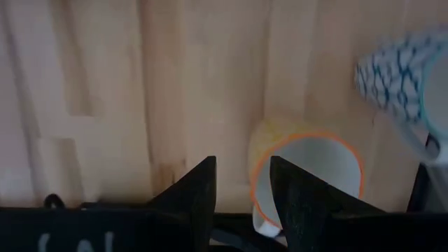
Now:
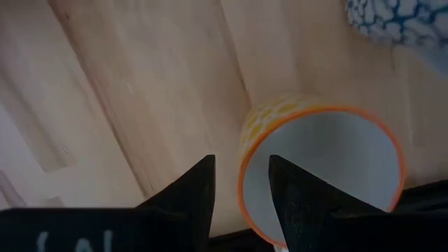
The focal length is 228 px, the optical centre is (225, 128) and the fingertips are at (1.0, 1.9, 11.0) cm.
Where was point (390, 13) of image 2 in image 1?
[383, 88]
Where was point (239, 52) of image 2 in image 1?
[269, 71]
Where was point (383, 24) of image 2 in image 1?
[376, 92]
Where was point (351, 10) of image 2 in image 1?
[358, 74]
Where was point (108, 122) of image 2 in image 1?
[144, 92]
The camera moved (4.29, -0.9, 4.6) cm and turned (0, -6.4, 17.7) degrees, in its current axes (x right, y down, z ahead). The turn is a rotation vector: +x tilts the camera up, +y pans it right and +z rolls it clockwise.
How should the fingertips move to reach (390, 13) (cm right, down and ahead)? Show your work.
In image 1: (383, 88)
Lens distortion: small
Without the rotation = (383, 88) rotated by (0, 6.4, -17.7) degrees = (401, 30)
Parallax in y = 30 - 13 = 17 px
Pixels from centre = 30 - 128 = -98 px
Depth = (focal length × move down - pixels from centre × move ahead) / parallax = (228 × (-0.9) - (-98) × 4.6) / 17 = (-205.2 - (-450.8)) / 17 = 245.6 / 17 = 14.4 cm
Right of the camera = (x - centre x) × depth / focal length = (390 - 225) × 14.4 / 228 = 10.4 cm
Down from the camera = (y - centre y) × depth / focal length = (13 - 128) × 14.4 / 228 = -7.3 cm
Offset = (right, down, depth) - fingertips = (10.4, -7.3, 14.4) - (1.0, 1.9, 11.0) = (9.4, -9.2, 3.4) cm
If I closed now, would that point be between the fingertips? no
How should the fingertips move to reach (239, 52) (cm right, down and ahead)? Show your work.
In image 1: (269, 71)
Lens distortion: small
Without the rotation = (269, 71) rotated by (0, 6.4, -17.7) degrees = (276, 55)
Parallax in x = 276 - 239 = 37 px
Pixels from centre = 276 - 225 = 51 px
Depth = (focal length × move right - pixels from centre × move ahead) / parallax = (228 × 4.29 - 51 × 4.6) / 37 = (978.12 - 234.6) / 37 = 743.52 / 37 = 20.1 cm
Right of the camera = (x - centre x) × depth / focal length = (239 - 225) × 20.1 / 228 = 1.2 cm
Down from the camera = (y - centre y) × depth / focal length = (52 - 128) × 20.1 / 228 = -6.7 cm
Offset = (right, down, depth) - fingertips = (1.2, -6.7, 20.1) - (1.0, 1.9, 11.0) = (0.2, -8.6, 9.1) cm
If I closed now, would that point be between the fingertips? no
